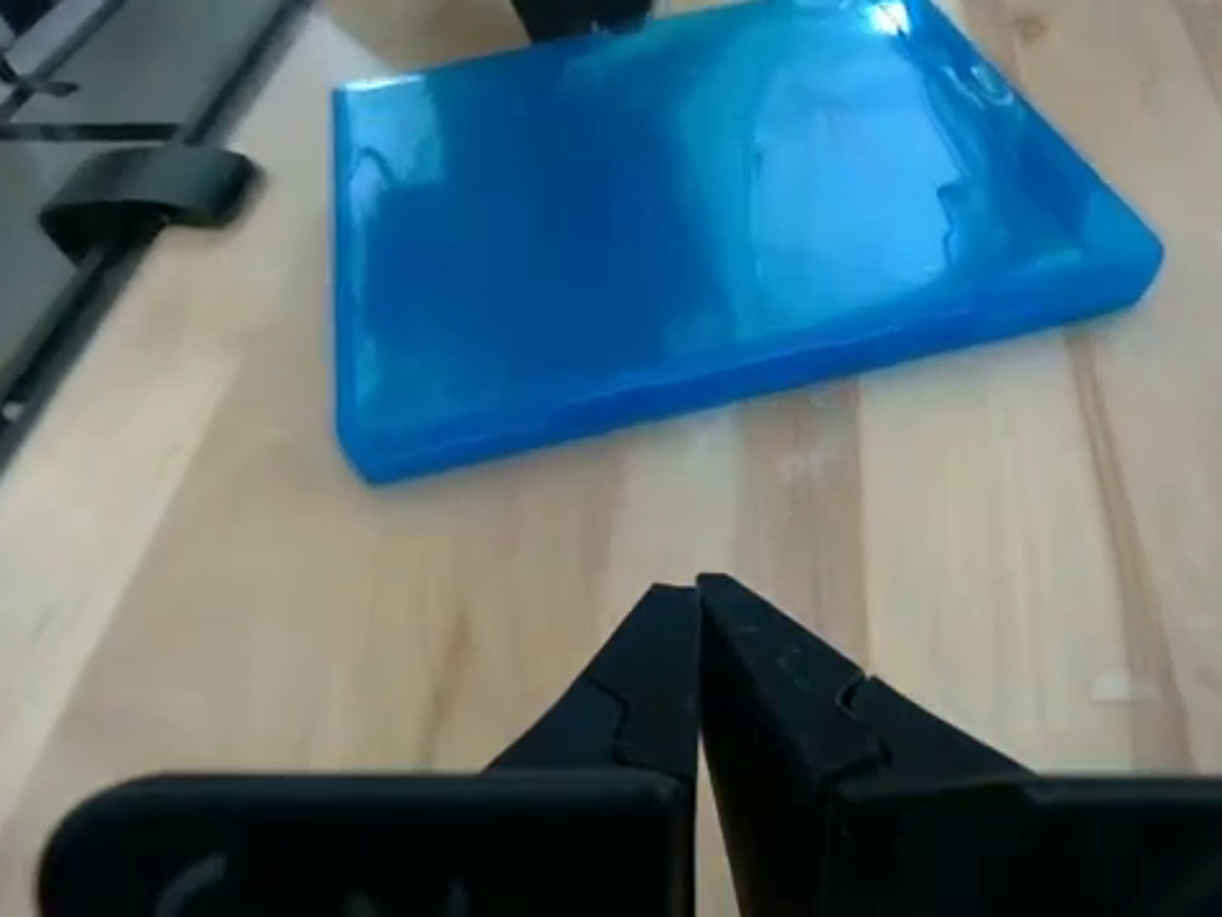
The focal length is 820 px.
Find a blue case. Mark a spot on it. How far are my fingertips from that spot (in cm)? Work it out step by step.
Where the fingertips would meet: at (696, 602), depth ≈ 10.9 cm
Blue case: at (744, 202), depth ≈ 19.6 cm
Forward = object depth - fingertip depth = 19.6 - 10.9 = 8.7 cm
Right of the fingertips ≈ 2.0 cm
Down from the fingertips ≈ -8.0 cm
Distance = sqrt(forward^2 + right^2 + down^2) = sqrt(8.7^2 + 2.0^2 + (-8.0)^2) = 12.0 cm
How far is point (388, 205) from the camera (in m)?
0.210
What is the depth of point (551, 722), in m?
0.066
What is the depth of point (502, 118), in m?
0.227
